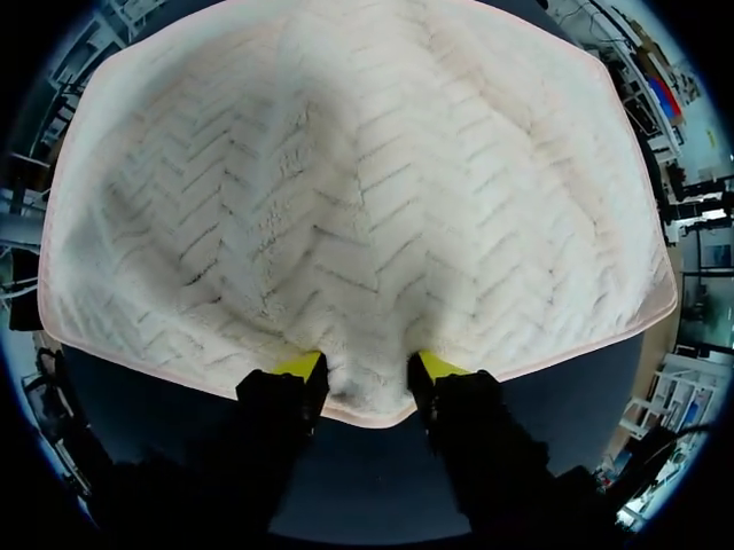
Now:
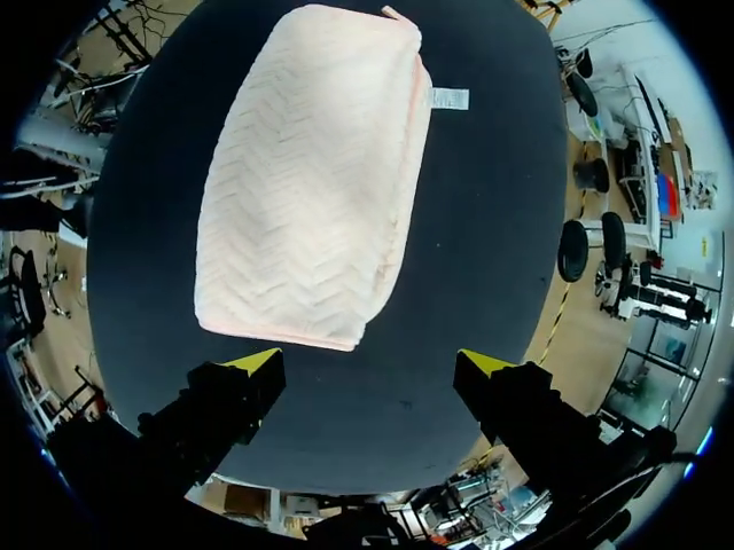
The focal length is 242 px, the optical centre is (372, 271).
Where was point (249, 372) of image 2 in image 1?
on the gripper
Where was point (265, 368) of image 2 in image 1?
on the gripper
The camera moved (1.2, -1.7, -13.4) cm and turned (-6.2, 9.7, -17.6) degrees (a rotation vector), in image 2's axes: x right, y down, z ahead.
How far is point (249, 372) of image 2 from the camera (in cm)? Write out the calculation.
Match in image 1: it moves with the camera, so can't triangulate
Depth by eye ≈ 7.3 cm
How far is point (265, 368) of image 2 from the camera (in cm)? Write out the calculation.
Match in image 1: it moves with the camera, so can't triangulate
Depth by eye ≈ 8.4 cm
